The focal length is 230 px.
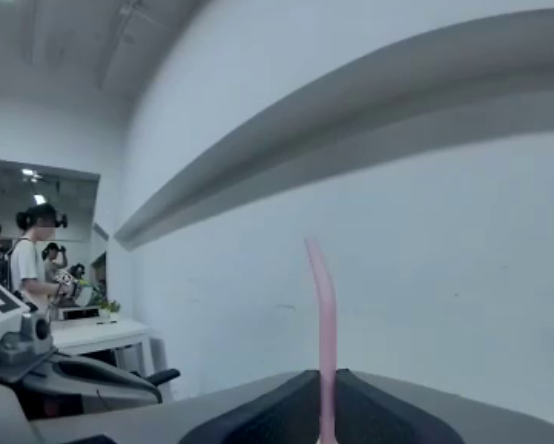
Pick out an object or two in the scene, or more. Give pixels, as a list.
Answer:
- straw [324,366]

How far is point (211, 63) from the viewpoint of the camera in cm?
92.3

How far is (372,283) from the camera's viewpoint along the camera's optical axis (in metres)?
0.477

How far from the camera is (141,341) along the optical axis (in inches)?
50.81

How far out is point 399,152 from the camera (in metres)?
0.476

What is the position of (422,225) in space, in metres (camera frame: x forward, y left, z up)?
(0.415, -0.296, 0.000)

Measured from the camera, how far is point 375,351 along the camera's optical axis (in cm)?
44.3

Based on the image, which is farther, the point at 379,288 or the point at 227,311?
the point at 227,311

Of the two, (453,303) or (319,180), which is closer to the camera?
(453,303)

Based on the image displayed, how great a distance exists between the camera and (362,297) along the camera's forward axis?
1.603ft

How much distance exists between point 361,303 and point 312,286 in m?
0.151

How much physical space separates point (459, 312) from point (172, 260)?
1373 millimetres

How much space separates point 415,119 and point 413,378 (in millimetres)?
592

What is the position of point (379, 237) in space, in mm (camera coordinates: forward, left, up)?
(482, -228, -31)

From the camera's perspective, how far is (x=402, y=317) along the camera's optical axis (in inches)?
16.23

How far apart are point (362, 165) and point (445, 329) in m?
0.422

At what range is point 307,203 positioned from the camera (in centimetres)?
65.1

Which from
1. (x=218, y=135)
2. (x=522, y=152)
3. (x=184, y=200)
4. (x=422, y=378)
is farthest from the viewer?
(x=184, y=200)
